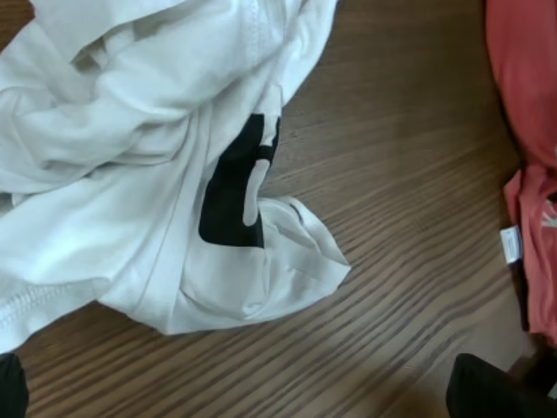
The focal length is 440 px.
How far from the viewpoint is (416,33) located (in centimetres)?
38.3

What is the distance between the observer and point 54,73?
0.20m

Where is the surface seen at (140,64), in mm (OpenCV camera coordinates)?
(-56, -58, 173)

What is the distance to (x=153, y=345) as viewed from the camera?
0.22 m

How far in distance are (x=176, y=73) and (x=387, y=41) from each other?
23.5 centimetres

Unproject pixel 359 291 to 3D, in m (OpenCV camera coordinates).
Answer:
(0.056, 0.058, 0.309)

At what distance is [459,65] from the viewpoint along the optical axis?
419 mm

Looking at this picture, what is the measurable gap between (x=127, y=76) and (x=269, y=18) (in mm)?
75

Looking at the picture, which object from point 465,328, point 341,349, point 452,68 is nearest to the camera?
point 341,349

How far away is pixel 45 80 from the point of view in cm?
19.6

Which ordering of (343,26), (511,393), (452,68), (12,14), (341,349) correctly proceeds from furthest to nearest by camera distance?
1. (452,68)
2. (343,26)
3. (341,349)
4. (12,14)
5. (511,393)

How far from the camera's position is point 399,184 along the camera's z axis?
0.35m

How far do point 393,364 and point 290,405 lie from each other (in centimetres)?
9.6

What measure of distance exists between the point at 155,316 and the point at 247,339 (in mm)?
71

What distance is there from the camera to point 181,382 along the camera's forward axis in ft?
0.73

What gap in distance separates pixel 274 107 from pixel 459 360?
0.18 meters

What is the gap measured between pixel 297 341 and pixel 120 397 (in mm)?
112

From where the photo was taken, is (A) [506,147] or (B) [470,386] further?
(A) [506,147]

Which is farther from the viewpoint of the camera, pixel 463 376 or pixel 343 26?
pixel 343 26

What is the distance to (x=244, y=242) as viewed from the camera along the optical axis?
21.2cm

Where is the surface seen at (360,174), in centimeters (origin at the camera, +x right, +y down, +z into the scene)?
(5.8, -2.5, 32.3)

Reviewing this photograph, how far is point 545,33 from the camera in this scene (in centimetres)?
48.9

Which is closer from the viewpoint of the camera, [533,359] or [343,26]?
[343,26]
